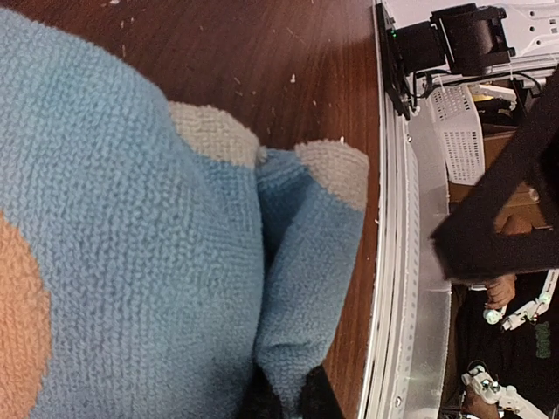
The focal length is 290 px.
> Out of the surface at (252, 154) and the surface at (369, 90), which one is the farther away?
surface at (369, 90)
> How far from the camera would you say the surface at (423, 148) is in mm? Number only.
415
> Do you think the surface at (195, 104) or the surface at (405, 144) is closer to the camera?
surface at (195, 104)
